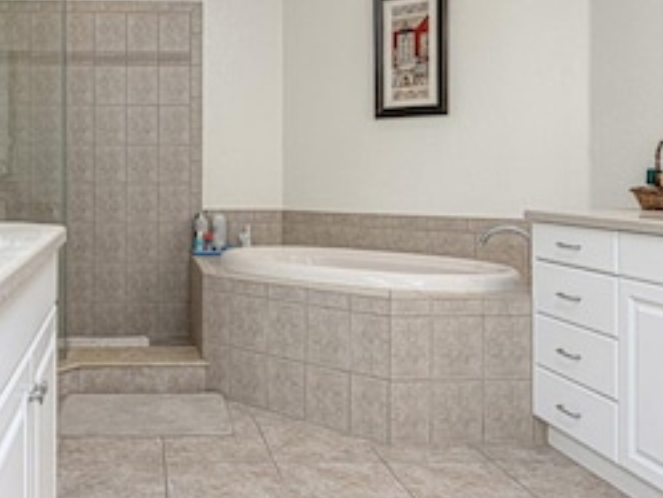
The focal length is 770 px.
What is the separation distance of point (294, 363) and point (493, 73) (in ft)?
5.19

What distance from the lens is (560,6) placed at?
11.3ft

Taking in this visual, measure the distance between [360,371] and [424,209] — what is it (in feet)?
3.45

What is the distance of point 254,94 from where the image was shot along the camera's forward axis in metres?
4.12

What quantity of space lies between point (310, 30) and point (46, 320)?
2.80 metres

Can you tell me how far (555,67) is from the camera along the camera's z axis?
11.4 ft

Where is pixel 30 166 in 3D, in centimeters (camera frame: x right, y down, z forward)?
(-138, -38, 332)

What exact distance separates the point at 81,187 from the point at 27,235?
7.59ft

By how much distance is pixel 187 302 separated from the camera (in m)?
4.00

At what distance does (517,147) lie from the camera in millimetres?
3588

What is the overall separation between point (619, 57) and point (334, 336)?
1.55 metres

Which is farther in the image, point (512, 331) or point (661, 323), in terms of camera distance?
point (512, 331)

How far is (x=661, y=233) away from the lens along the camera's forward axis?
7.58 ft

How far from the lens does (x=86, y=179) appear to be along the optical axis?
3.86 meters

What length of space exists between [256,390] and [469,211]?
127 cm

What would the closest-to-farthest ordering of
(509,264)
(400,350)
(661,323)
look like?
(661,323), (400,350), (509,264)

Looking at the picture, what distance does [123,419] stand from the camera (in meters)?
3.03

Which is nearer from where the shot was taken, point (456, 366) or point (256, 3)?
point (456, 366)

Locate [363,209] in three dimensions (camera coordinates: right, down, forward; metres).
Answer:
(0.13, -0.21, 3.97)

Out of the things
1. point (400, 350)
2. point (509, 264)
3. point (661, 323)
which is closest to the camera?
point (661, 323)

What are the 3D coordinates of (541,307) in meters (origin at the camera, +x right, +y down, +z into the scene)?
(0.70, 0.19, 2.97)

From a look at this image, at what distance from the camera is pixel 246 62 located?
409 cm

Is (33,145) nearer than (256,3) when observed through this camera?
Yes
